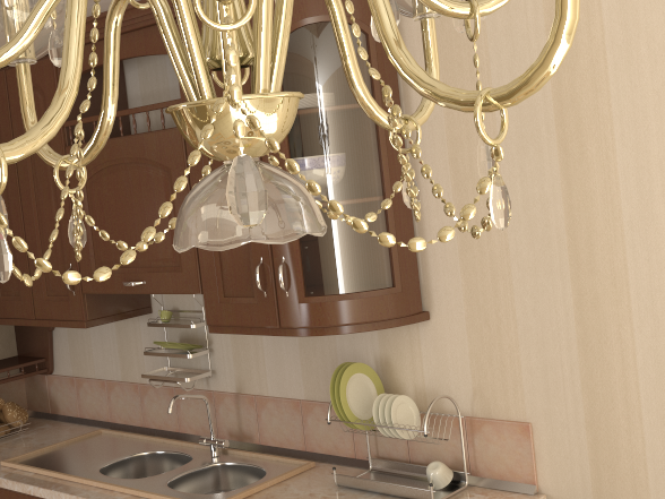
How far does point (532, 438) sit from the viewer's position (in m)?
2.71

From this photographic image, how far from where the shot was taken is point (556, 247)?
260 centimetres

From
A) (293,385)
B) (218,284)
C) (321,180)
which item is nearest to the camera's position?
(321,180)

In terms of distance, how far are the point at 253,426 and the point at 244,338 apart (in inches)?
11.5

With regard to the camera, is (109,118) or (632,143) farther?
(632,143)

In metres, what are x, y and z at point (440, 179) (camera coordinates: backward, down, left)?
(-2.79, -0.19, -0.30)

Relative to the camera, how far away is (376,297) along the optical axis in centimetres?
276

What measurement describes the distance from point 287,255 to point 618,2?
3.48ft

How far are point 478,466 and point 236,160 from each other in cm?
248

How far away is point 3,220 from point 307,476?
8.63ft

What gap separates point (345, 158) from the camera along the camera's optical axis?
2735 mm

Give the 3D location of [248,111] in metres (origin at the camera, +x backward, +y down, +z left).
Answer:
(-0.61, -0.08, 0.05)

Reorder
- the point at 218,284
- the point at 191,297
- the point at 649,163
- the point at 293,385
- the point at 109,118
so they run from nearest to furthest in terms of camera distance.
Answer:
1. the point at 109,118
2. the point at 649,163
3. the point at 218,284
4. the point at 293,385
5. the point at 191,297

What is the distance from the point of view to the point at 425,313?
2860mm

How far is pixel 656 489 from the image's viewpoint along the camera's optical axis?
2523mm

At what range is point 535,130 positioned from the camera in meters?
2.59

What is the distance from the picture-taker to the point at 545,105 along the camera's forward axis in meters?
2.56

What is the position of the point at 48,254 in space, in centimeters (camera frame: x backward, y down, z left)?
(-57, 0, 17)

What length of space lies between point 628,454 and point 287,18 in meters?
2.16

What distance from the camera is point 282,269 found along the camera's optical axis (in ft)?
9.08

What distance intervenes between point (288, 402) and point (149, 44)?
1.22m

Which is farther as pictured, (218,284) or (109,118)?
(218,284)

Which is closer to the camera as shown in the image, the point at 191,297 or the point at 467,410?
the point at 467,410
